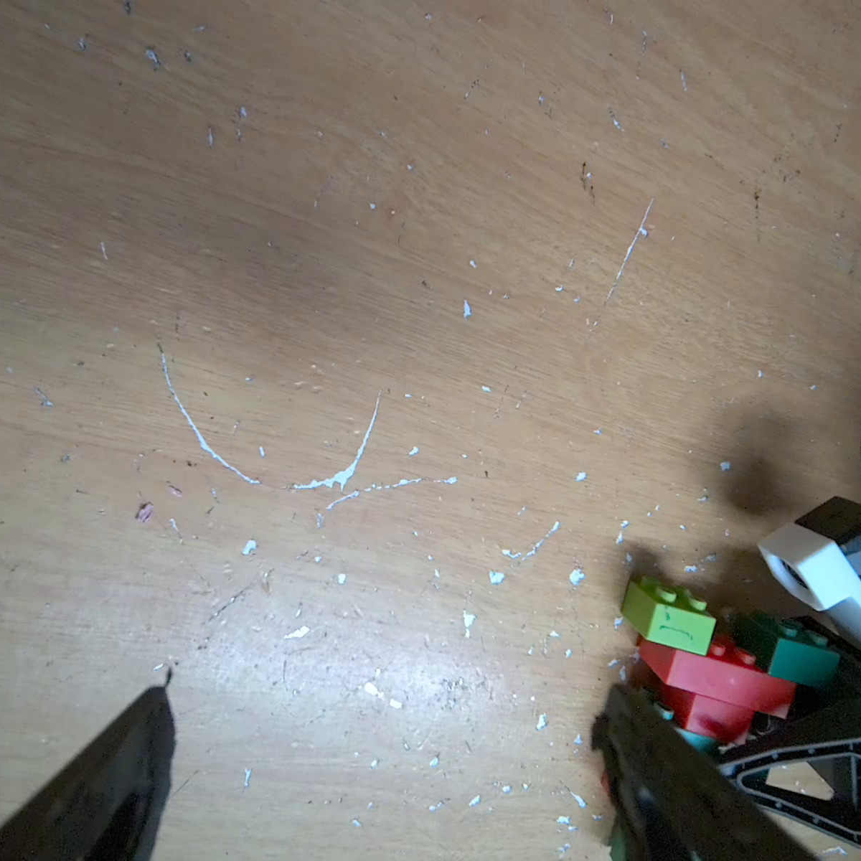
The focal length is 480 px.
The physical width of the lime brick seen at (667, 616) comes out to 1.2 inches.
The dark green brick seen at (787, 651) lies at a distance from the long red brick seen at (720, 674) of about 1.5 inches.
